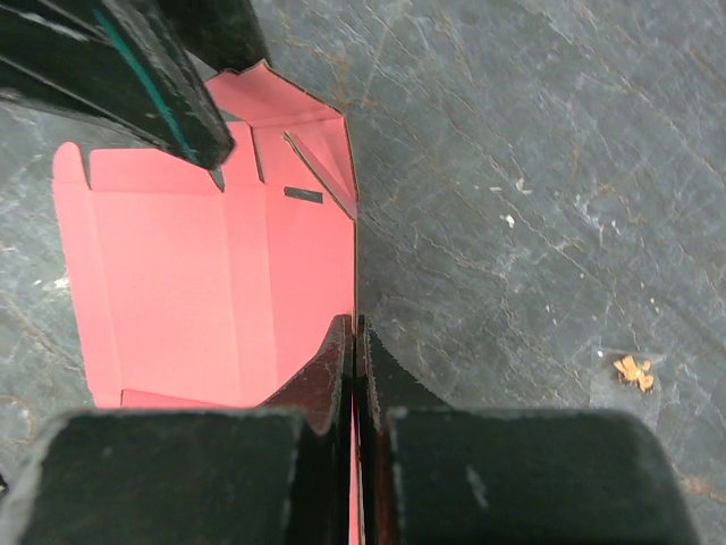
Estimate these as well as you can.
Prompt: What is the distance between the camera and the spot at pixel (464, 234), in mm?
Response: 292 millimeters.

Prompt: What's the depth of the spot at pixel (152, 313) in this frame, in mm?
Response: 262 millimeters.

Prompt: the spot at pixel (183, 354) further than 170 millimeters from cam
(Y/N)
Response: Y.

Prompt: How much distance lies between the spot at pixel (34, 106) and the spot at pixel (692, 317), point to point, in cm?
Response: 37.9 centimeters.

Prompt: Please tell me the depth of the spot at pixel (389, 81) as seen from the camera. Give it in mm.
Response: 286 millimeters.

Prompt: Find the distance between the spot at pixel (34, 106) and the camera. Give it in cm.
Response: 10.4 centimeters.

